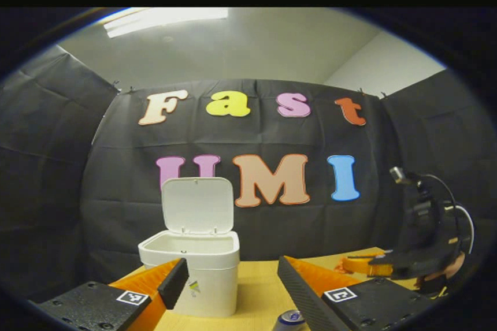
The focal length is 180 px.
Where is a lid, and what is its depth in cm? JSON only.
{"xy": [197, 196], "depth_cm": 48.6}
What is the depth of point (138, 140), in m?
0.88
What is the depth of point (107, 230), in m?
0.82
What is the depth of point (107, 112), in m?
0.93
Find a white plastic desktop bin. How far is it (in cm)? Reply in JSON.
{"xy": [199, 240], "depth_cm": 49.7}
